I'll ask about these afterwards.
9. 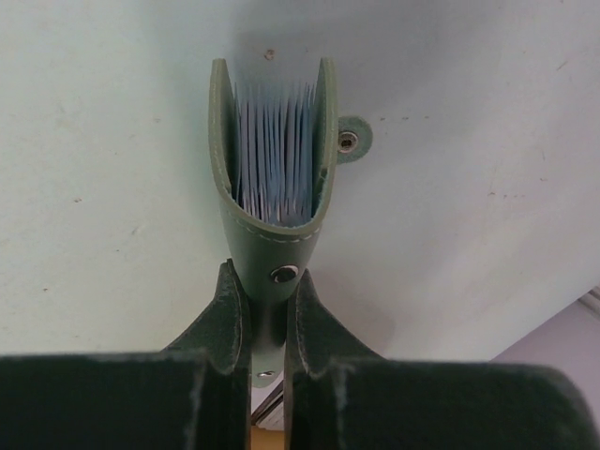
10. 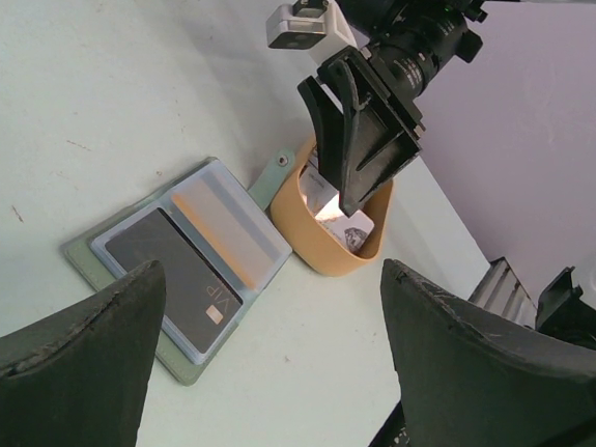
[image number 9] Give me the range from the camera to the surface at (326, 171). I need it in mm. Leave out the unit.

103

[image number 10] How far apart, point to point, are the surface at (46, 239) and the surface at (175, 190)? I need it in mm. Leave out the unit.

92

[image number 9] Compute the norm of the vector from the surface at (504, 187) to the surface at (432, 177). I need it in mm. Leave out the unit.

90

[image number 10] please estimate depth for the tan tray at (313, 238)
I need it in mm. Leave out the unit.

360

